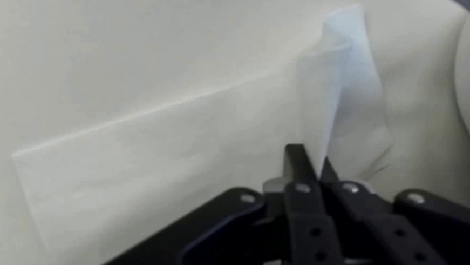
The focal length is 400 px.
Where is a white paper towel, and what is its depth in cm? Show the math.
Position in the image: (115, 178)
Edges: (39, 230), (379, 81)
Size in pixels = √((379 - 39)² + (230 - 81)²) = 371 px
Real size ≈ 17.0 cm
Depth = focal length · real size / size in pixels = 400 · 17.0 / 371 = 18.3 cm
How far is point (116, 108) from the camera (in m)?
0.170
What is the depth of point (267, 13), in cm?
18.1
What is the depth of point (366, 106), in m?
0.194
